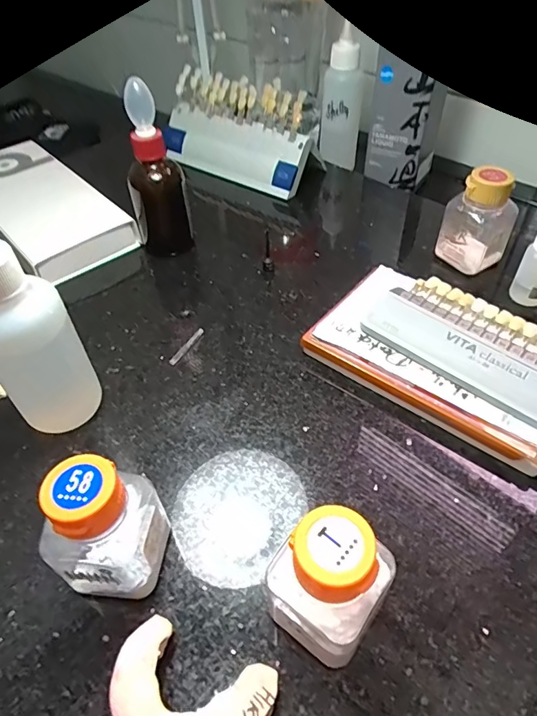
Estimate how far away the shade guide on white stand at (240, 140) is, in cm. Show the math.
Opposite edges: (171, 112), (311, 150)
Physical size ≈ 14.5 cm
Apparent size = √((311 - 171)² + (150 - 112)²) = 145 px
Focal length ≈ 480 px
Distance from the camera = focal length · physical size / apparent size = 480 · 14.5 / 145 = 48.0 cm
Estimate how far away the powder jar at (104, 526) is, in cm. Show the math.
Opposite edges: (100, 455), (100, 596)
Physical size ≈ 6.2 cm
Apparent size = 596 - 455 = 141 px
Distance from the camera = focal length · physical size / apparent size = 480 · 6.2 / 141 = 21.1 cm
